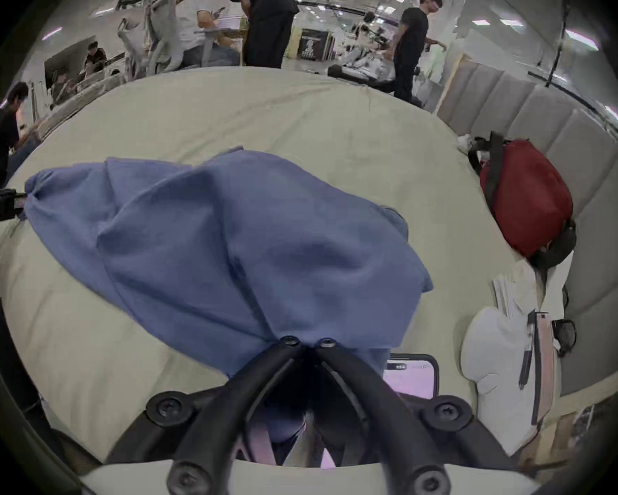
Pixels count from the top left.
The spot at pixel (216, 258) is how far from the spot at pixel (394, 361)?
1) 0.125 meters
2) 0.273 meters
1
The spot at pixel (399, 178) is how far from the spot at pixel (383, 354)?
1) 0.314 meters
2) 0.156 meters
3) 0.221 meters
3
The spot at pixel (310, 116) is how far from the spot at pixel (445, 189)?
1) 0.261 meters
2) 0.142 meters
1
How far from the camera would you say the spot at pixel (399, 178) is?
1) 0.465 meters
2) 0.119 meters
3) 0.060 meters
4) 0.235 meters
4
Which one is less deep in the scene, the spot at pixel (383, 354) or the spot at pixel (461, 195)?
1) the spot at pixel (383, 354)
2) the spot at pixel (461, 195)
1
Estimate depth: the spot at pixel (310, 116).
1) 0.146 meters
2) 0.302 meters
2
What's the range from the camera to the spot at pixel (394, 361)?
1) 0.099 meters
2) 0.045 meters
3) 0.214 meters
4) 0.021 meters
1
